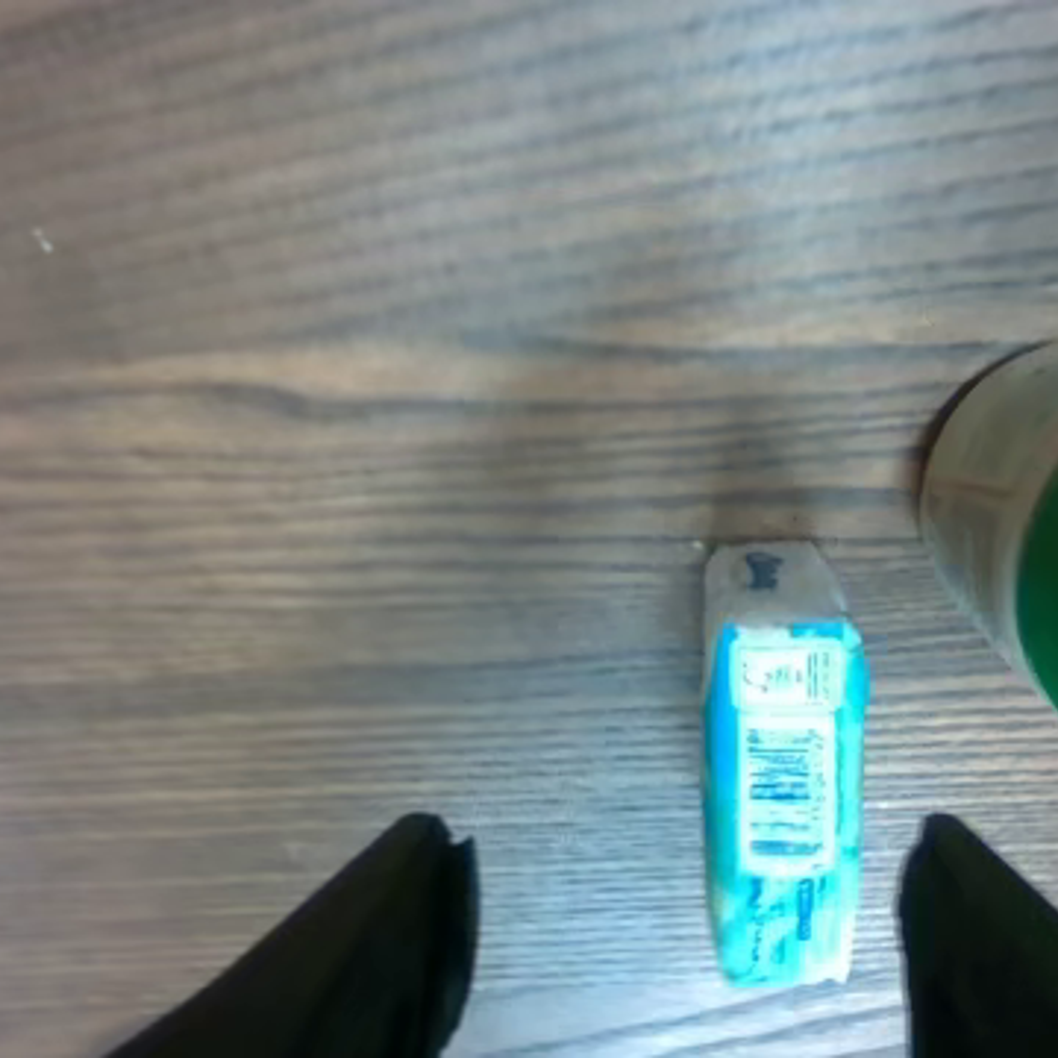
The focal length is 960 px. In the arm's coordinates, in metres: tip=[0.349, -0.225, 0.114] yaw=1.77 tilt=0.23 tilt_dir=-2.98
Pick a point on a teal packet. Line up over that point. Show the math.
Teal packet: pixel (786, 671)
Spot straight below the gripper: (647, 559)
Gap right in the picture ≈ 0.024 m
Gap up in the picture ≈ -0.005 m
Picture right, in the arm's axes = (cos(yaw), sin(yaw)) = (cos(1.77), sin(1.77)) = (-0.198, 0.980)
Picture up, in the arm's axes = (-sin(yaw), cos(yaw)) = (-0.980, -0.198)
Move = gap right × picture right + gap up × picture up = 0.024 × (-0.198, 0.980) + (-0.005) × (-0.980, -0.198) = (0.000, 0.025) m
Target = tip + move = (0.349, -0.225) + (0.000, 0.025) = (0.349, -0.200) m
Distance to move = √(0.000² + 0.025²) = 0.025 m
Lined up already (within 0.02 m)? 0.025 ≥ 0.02, so no
